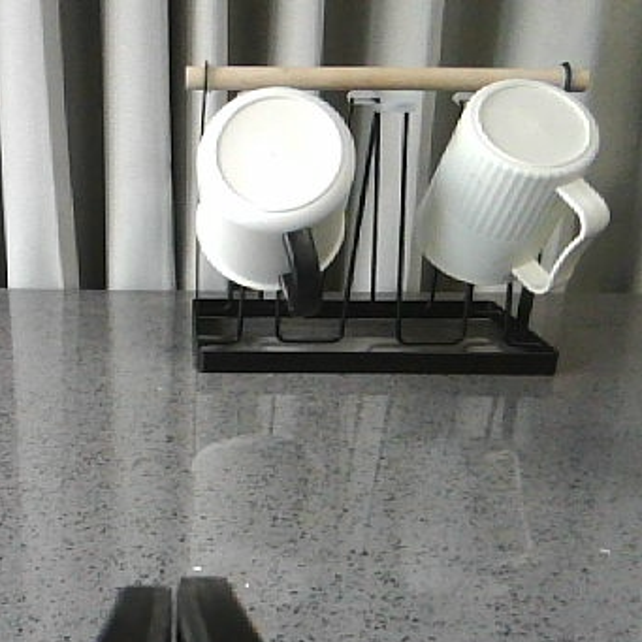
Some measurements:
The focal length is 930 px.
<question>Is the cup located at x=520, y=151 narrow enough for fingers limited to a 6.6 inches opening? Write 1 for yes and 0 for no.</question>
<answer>1</answer>
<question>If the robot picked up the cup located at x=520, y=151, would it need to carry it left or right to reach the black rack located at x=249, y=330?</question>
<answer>Left.</answer>
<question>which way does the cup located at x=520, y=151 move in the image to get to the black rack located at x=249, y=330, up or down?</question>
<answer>Down.</answer>
